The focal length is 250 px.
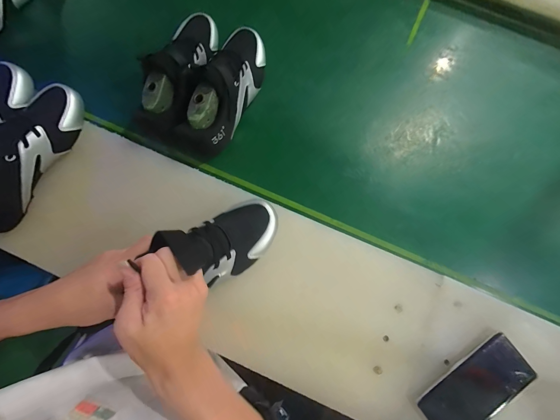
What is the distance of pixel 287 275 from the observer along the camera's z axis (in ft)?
1.399

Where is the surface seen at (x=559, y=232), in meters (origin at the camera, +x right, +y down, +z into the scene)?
(0.491, 0.040, 0.436)

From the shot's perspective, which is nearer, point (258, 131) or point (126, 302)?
point (126, 302)

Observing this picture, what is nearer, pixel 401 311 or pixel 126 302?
pixel 126 302

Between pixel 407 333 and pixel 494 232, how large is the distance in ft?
0.797

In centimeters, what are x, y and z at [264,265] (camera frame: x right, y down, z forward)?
(-2.7, 9.3, 42.1)

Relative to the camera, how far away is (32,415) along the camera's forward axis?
22.3 centimetres

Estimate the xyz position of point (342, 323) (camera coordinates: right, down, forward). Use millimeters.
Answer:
(100, 183, 399)

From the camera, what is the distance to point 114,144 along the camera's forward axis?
417 millimetres

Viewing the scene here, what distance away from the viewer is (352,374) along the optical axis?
364 millimetres

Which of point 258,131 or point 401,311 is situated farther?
point 258,131

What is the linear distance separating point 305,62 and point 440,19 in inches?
11.50

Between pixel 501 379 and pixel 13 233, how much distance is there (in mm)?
749

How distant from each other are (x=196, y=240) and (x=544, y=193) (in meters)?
0.592

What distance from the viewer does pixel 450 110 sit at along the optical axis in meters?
0.479

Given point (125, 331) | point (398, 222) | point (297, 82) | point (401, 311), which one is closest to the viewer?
point (125, 331)

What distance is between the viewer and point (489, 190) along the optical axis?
0.444m

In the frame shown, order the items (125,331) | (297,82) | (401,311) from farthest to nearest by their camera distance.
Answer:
(297,82)
(401,311)
(125,331)

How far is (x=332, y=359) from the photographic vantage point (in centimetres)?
38.2

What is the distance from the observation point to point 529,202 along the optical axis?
0.437m

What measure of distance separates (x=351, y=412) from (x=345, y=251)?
0.225 meters

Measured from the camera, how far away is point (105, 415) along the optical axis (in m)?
0.247

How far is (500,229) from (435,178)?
0.138 meters
